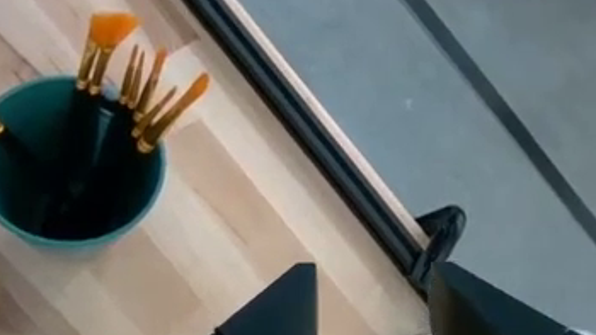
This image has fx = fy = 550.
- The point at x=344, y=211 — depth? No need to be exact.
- 45 centimeters.
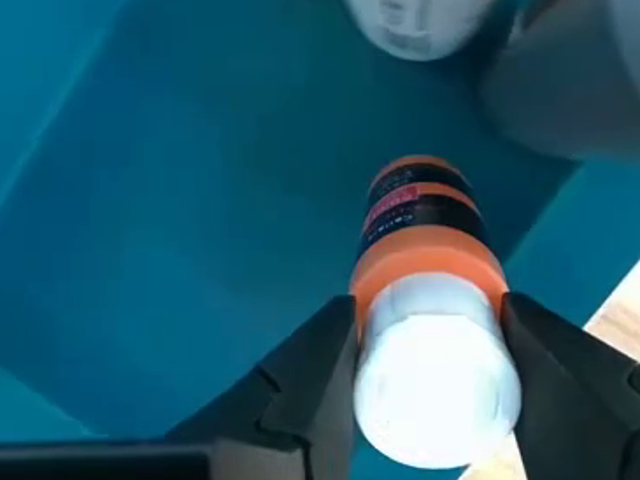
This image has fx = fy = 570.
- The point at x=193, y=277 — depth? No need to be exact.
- 23 centimeters.
